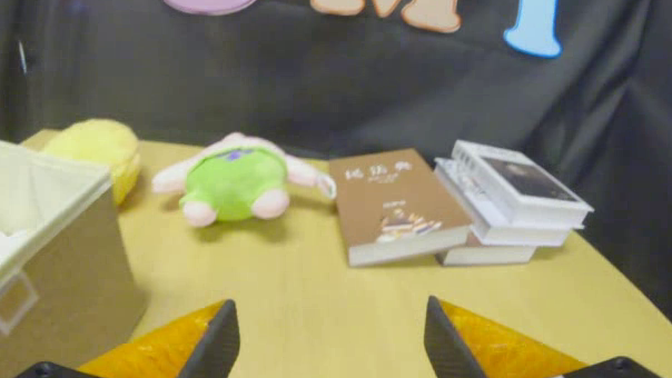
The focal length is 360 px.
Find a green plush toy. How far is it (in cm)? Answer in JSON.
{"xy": [227, 182], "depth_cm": 42.7}
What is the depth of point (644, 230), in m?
0.736
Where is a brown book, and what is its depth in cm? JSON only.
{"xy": [405, 221], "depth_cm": 47.1}
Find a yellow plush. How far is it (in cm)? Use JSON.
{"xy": [94, 141], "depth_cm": 41.9}
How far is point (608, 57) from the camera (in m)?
0.814
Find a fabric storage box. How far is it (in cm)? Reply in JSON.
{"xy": [55, 302], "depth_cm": 16.0}
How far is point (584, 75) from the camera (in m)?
0.838
